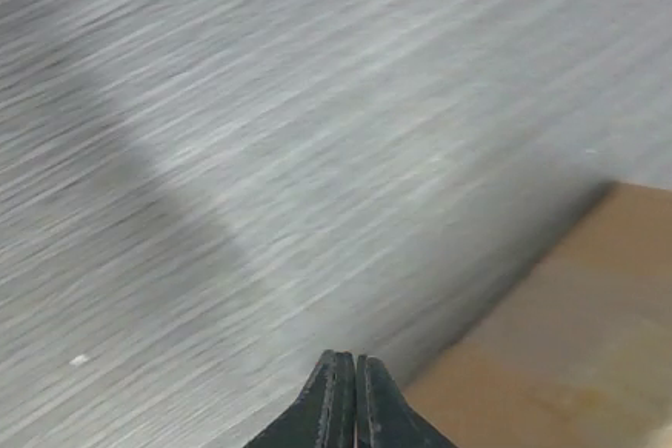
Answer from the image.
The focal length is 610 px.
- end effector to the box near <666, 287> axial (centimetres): 5.3
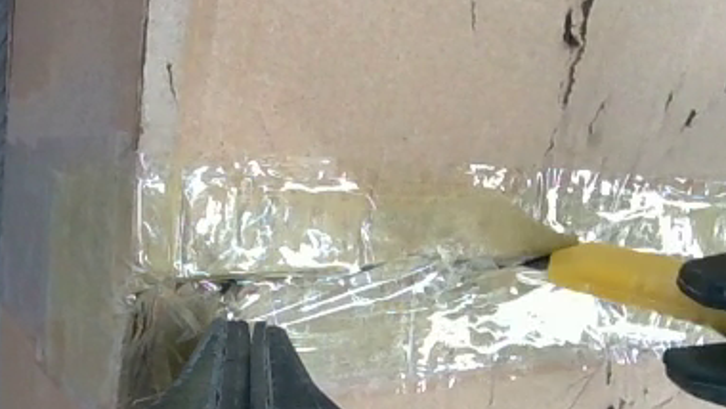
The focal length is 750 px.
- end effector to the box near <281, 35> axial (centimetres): 3.4
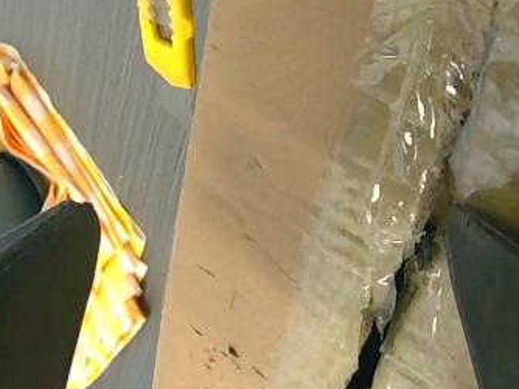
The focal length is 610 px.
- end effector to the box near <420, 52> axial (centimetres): 2.0
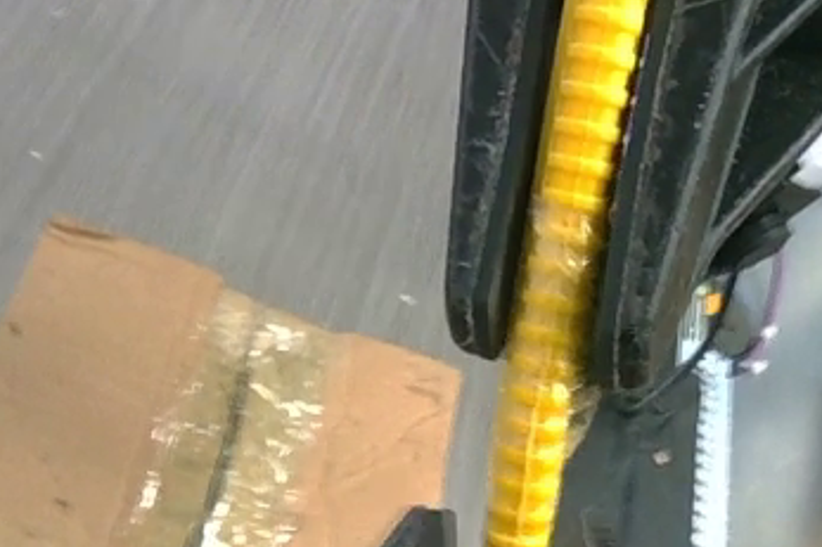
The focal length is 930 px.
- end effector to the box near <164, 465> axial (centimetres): 10.0
